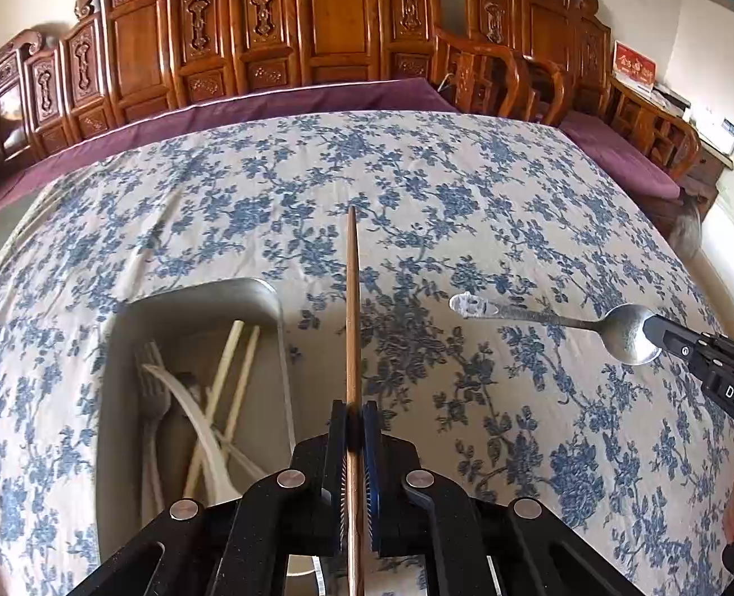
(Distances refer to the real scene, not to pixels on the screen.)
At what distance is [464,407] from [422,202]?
0.231 meters

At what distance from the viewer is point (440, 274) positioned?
0.983ft

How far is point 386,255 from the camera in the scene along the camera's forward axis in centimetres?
31.2

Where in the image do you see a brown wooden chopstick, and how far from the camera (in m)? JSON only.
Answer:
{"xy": [352, 302], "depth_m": 0.153}

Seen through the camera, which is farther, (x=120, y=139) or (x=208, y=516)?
(x=120, y=139)

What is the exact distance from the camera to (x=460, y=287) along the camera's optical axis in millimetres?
292

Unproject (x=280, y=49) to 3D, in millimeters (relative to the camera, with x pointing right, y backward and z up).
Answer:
(-274, -904, 831)

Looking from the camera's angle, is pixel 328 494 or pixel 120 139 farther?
pixel 120 139

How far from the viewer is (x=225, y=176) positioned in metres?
0.402

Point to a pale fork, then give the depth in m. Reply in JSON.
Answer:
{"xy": [155, 392], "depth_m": 0.209}

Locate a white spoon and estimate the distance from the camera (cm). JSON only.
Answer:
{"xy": [198, 421], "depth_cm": 18.1}

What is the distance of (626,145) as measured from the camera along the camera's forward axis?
0.901m

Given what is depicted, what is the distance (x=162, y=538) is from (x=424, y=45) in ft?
4.315

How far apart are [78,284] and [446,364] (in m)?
0.383

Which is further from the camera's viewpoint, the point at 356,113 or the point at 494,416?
the point at 356,113

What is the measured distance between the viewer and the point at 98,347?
23.6 centimetres

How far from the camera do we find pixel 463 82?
82.6cm

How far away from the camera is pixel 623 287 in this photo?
1.011 feet

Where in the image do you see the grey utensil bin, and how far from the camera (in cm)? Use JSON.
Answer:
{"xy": [273, 302], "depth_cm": 21.7}

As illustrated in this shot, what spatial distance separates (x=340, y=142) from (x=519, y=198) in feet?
0.830

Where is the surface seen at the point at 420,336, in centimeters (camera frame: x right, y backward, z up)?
(4.1, -25.9, -2.9)
